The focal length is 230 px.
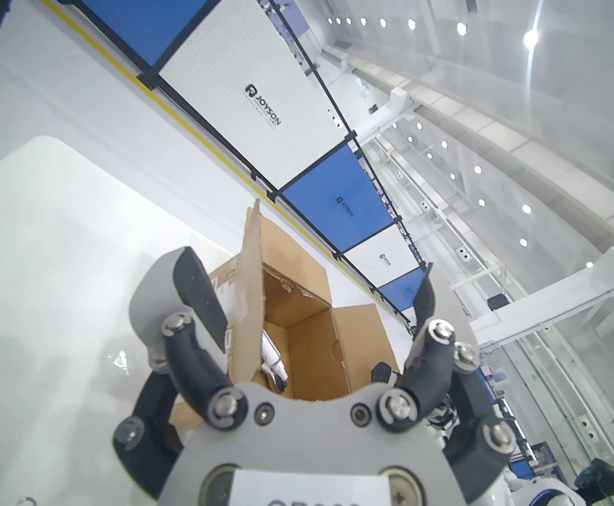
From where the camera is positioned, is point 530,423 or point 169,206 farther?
point 530,423

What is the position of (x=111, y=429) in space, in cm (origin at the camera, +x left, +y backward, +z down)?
(25.0, -26.2, 22.0)

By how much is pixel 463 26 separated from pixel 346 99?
11.736ft

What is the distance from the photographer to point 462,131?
5.527m

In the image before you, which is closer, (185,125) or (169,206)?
(169,206)

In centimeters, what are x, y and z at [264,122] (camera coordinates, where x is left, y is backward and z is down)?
(45.5, -220.0, -127.6)

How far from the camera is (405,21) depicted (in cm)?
519.8

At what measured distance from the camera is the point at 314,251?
3.229 m

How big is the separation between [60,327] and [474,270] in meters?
7.398

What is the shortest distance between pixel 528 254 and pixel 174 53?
7.674 meters

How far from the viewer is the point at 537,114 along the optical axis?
3848mm

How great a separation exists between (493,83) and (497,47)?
70.7cm

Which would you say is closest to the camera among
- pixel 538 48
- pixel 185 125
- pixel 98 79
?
pixel 98 79

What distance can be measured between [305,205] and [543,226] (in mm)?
5247

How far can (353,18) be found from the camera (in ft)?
21.634

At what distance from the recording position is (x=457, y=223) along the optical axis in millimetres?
6508

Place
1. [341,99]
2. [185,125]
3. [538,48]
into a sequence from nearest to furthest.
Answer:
[185,125]
[538,48]
[341,99]

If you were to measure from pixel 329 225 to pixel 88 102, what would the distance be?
2671mm

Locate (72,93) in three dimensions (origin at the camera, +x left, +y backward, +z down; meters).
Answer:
(1.361, -1.166, -0.908)

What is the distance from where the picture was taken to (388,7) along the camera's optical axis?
530.6 cm

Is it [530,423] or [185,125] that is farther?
[530,423]

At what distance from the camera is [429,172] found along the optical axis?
275.72 inches

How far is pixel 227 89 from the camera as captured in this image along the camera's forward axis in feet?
6.417
